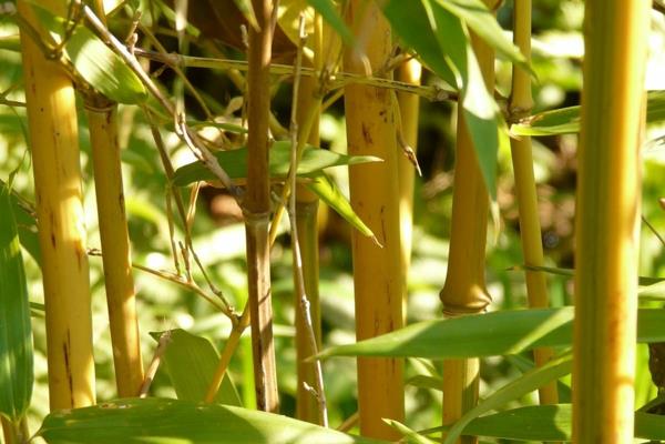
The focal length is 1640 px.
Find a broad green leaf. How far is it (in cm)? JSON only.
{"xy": [277, 162], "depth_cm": 103.0}
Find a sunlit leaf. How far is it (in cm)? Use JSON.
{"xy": [195, 367], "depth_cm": 114.9}
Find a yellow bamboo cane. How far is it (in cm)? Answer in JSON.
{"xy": [307, 241], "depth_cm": 121.0}
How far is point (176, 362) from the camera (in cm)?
114.7
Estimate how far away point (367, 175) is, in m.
1.075
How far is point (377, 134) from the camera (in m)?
1.067
